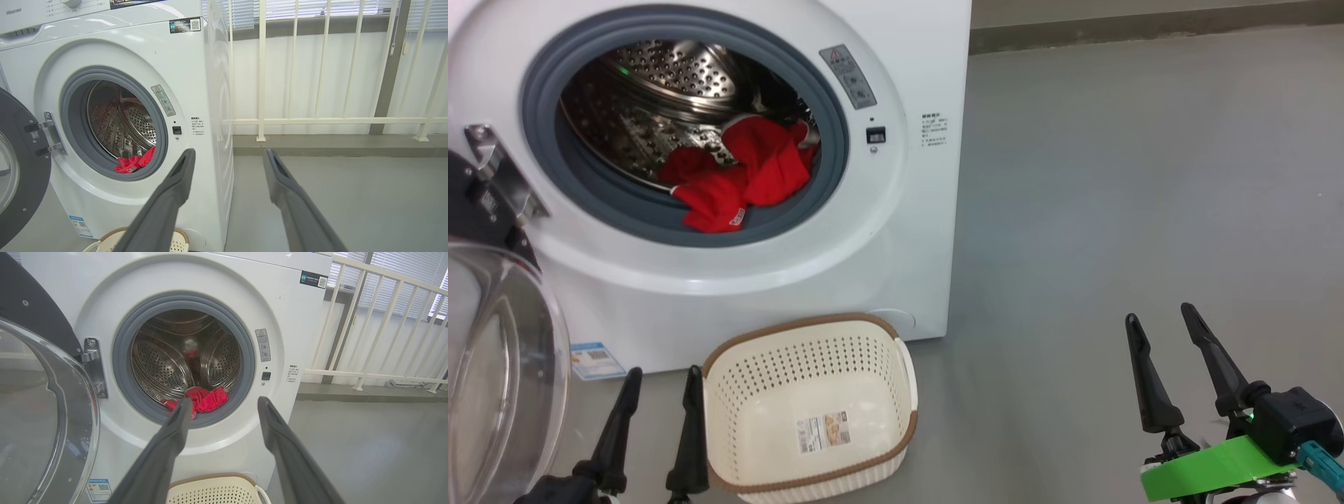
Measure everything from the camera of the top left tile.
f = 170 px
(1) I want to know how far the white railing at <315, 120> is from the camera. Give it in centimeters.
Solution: 127.8 cm.
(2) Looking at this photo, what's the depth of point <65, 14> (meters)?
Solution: 0.378 m.
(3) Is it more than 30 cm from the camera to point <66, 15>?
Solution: Yep.
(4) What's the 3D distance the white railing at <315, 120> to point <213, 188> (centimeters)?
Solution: 110.5 cm.
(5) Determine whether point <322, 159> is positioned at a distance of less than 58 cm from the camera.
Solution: Nope.
